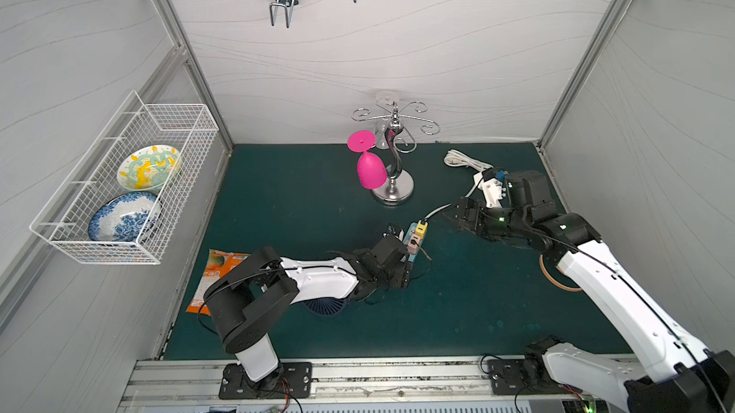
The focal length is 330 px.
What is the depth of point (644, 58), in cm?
83.5
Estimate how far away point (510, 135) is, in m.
1.25
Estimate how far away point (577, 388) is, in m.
0.58
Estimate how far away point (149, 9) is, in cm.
84.7
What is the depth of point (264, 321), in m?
0.46
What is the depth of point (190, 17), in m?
0.90
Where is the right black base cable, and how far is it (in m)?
(521, 406), 0.722 m
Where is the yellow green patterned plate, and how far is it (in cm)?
(145, 168), 71.2 cm
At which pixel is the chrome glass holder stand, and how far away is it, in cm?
(394, 136), 93.5 cm
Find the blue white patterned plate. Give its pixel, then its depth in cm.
(122, 218), 63.7 cm
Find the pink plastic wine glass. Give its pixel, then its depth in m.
(371, 171), 0.933 m
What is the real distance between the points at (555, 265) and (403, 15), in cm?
72.9
